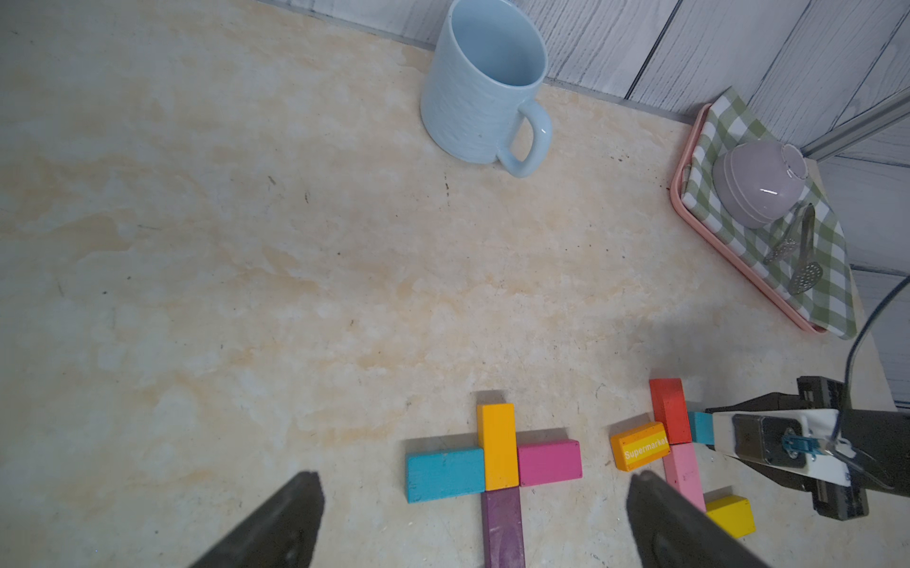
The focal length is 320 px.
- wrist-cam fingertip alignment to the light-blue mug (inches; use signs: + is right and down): [1.1, -4.1]
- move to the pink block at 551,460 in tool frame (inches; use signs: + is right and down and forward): [2.9, 5.8, 4.7]
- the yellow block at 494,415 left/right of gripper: right
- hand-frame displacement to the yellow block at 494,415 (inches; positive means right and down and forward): [1.0, 4.4, 5.1]
